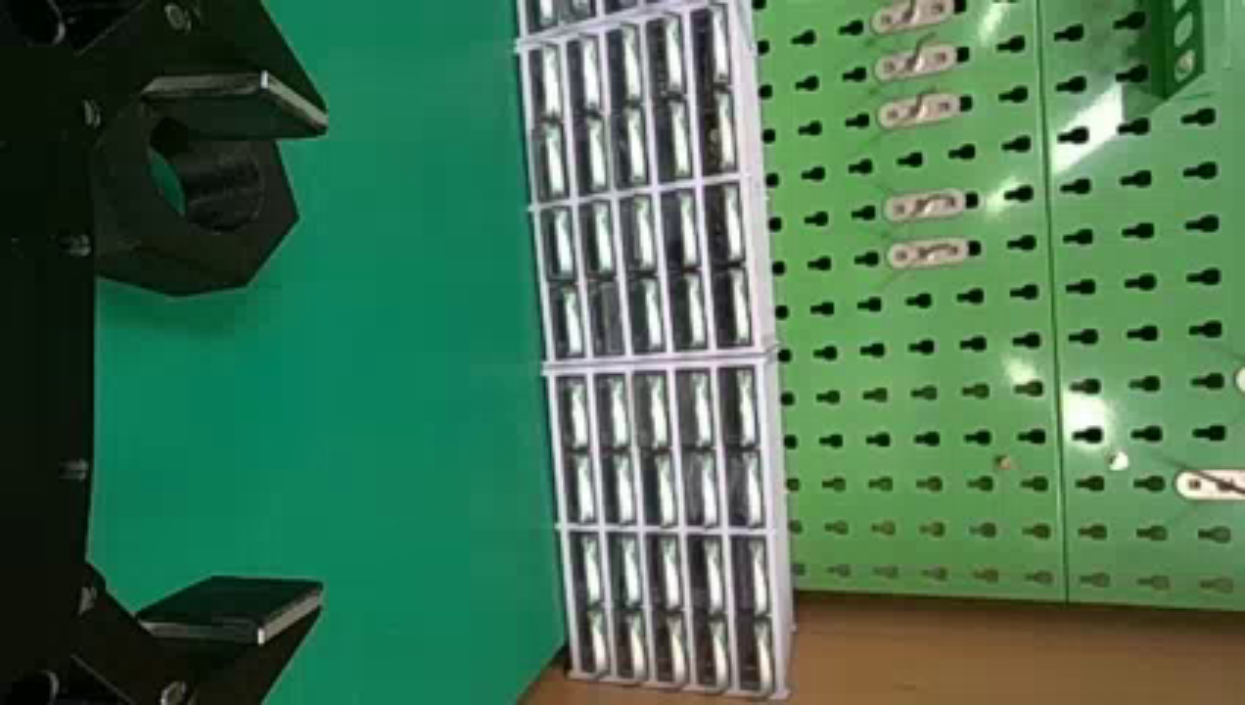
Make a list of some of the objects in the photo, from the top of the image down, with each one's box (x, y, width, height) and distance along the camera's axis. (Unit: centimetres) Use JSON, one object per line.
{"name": "white plastic drawer organizer", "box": [517, 0, 276, 699], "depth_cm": 60.1}
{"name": "green metal pegboard", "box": [758, 0, 308, 599], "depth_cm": 67.1}
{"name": "green metal pegboard", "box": [1042, 0, 203, 608], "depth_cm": 60.4}

